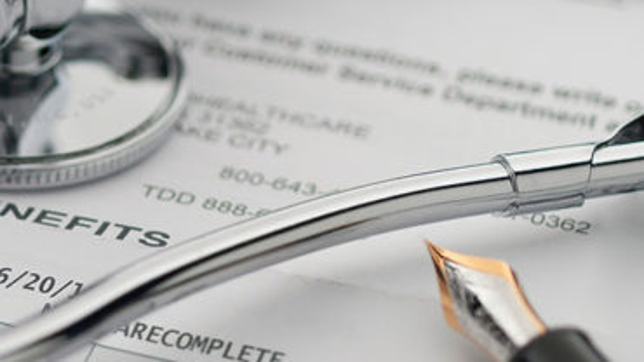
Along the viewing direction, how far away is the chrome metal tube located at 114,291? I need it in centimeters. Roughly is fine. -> 28 cm
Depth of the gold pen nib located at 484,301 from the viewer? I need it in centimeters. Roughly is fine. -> 29 cm
